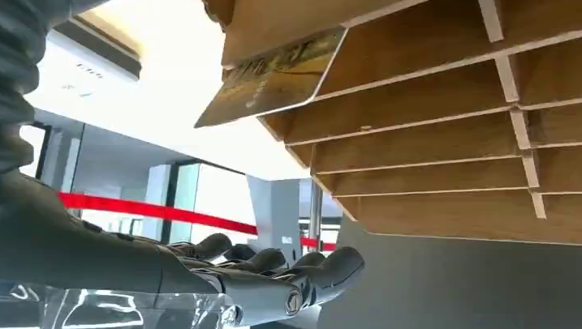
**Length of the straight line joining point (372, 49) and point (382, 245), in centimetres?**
21.4 centimetres

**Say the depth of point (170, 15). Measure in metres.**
0.265 metres

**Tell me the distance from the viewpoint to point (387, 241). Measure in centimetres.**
31.4 centimetres

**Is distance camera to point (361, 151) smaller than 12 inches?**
Yep

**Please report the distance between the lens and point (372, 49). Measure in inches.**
5.7 inches

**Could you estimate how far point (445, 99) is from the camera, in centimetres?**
14.6 centimetres

